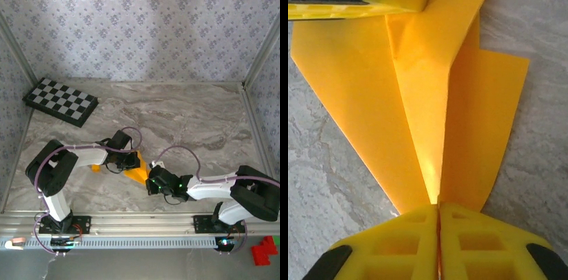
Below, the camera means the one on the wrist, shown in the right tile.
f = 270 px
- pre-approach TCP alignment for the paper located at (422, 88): 0.7cm to the left, 3.7cm up
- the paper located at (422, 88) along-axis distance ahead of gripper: 3.0cm
